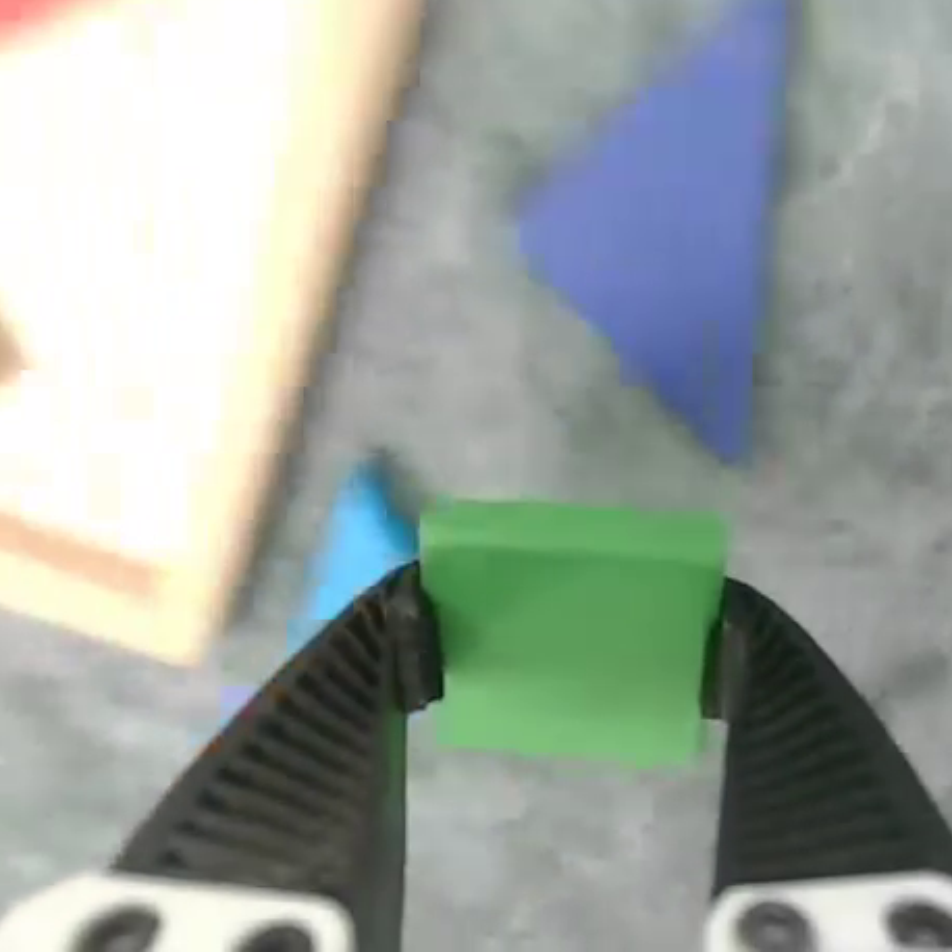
**Question:** the green square, width
[cm] Round it.
**Answer:** 4 cm

**Question:** How far off is the light blue triangle near 354,547 from whoever took this picture? [cm] Round it.
**Answer:** 14 cm

